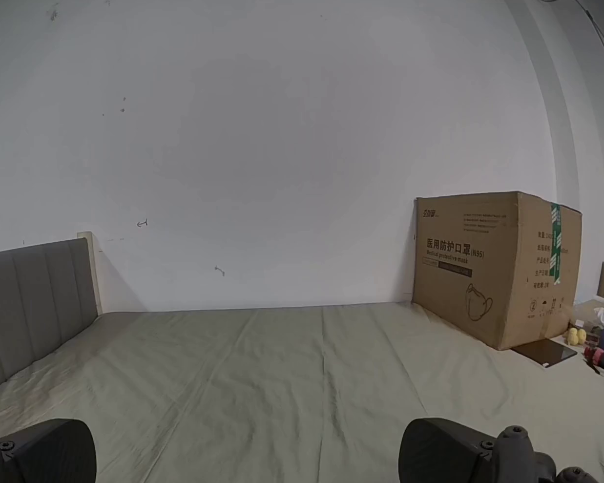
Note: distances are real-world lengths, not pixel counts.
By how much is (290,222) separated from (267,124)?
44.1 centimetres

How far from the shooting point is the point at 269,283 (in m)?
1.18

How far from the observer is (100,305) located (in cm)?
102.1

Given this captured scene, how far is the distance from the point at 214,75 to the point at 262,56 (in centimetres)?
23.7

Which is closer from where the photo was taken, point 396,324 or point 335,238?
point 396,324

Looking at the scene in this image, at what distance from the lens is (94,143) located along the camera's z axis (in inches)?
38.97

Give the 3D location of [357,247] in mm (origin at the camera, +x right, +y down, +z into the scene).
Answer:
(251, 22, 1251)

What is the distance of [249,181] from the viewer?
1141 millimetres

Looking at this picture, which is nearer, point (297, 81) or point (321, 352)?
point (321, 352)

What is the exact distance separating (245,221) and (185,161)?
36.7cm

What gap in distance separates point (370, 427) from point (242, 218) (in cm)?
92.6

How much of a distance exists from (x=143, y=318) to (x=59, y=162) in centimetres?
88.6

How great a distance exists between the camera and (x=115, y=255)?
1.04 m

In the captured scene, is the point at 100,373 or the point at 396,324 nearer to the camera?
the point at 100,373

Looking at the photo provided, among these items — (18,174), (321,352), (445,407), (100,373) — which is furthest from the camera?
(18,174)

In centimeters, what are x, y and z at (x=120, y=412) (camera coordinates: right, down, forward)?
(-35.4, 33.7, 39.3)

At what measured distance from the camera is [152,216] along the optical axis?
1070mm

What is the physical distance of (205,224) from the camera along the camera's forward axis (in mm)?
1118

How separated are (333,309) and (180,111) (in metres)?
1.09

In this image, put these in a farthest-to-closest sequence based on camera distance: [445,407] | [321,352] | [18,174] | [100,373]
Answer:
1. [18,174]
2. [321,352]
3. [100,373]
4. [445,407]

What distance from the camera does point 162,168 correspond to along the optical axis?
106.6 cm

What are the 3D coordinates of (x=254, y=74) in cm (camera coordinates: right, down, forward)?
(-17.8, -75.8, 110.9)

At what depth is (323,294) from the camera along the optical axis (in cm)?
123.4
